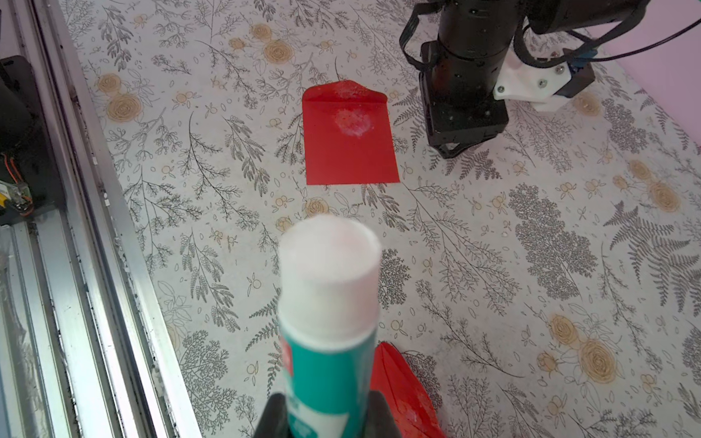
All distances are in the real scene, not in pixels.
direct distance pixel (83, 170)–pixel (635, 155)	66 cm.
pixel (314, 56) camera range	44 cm.
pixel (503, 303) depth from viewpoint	36 cm.
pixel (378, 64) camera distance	46 cm.
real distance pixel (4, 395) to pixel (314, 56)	45 cm.
